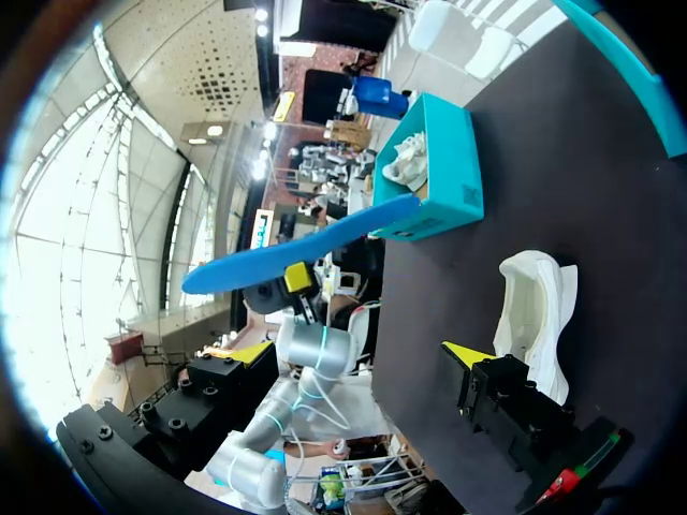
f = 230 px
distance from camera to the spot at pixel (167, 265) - 14.7 feet.
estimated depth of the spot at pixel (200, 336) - 17.3 feet.
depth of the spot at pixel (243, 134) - 16.9 feet.
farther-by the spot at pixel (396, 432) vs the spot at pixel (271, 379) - 2.4 feet.
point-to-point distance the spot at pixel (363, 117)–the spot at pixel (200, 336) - 25.0 feet.
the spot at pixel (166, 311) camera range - 13.9 feet.
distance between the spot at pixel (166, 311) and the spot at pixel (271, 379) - 21.6 feet.
